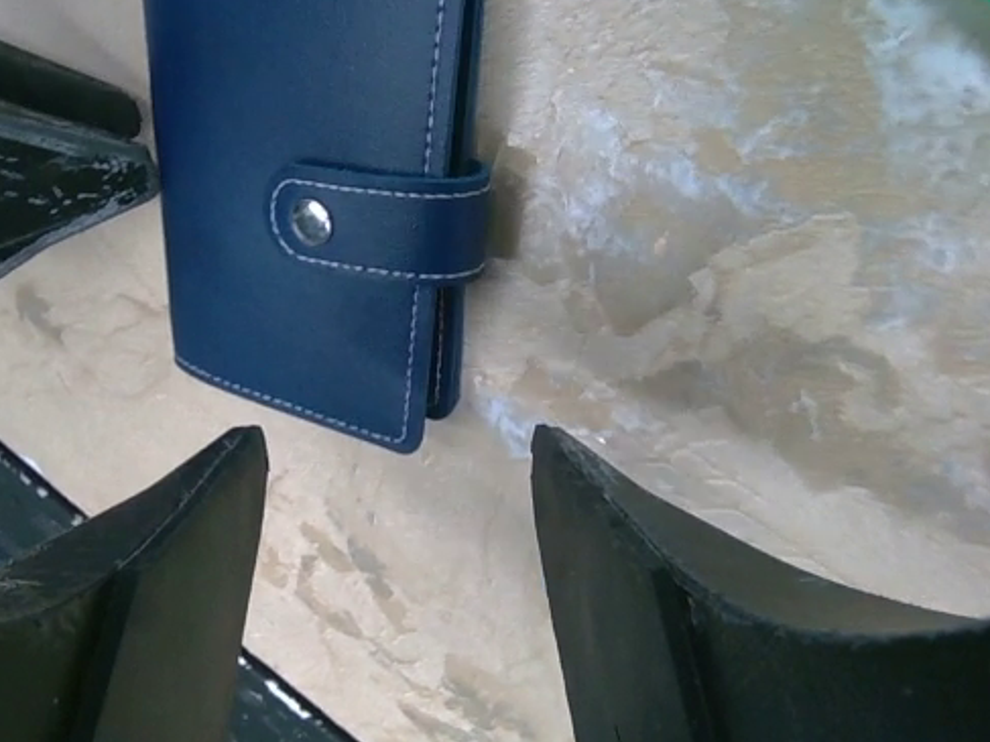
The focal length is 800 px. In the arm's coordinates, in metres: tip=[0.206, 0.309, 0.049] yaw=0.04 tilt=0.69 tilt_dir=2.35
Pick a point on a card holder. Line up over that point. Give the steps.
Card holder: at (316, 45)
Spot straight below the gripper: (479, 371)
Offset right in the picture ≈ -0.026 m
Offset up in the picture ≈ 0.069 m
Picture right, in the arm's axes = (cos(yaw), sin(yaw)) = (cos(0.04), sin(0.04)) = (0.999, 0.040)
Picture up, in the arm's axes = (-sin(yaw), cos(yaw)) = (-0.040, 0.999)
Move = offset right × picture right + offset up × picture up = -0.026 × (0.999, 0.040) + 0.069 × (-0.040, 0.999) = (-0.029, 0.068) m
New position = tip + move = (0.206, 0.309) + (-0.029, 0.068) = (0.177, 0.377) m
Distance to move = √((-0.029)² + 0.068²) = 0.074 m
Lined up to begin with (within 0.02 m)? 0.074 ≥ 0.02, so no
